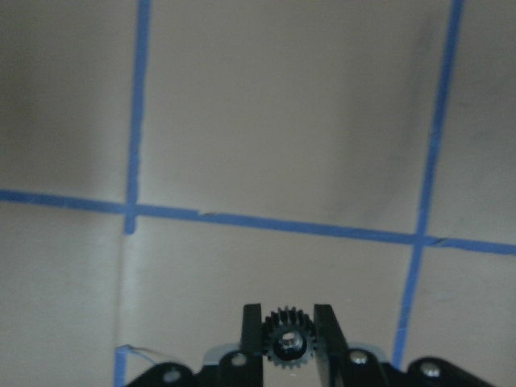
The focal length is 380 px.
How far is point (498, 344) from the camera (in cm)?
32.4
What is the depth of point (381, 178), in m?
0.29
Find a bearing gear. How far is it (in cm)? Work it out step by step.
Pixel: (289, 330)
Opposite edges: (262, 338), (315, 336)
Span in pixels = √((315 - 262)² + (338 - 336)²) = 53 px
Actual span ≈ 1.8 cm
Distance = focal length × actual span / span in pixels = 380 × 1.8 / 53 = 12.9 cm
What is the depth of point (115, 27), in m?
0.26
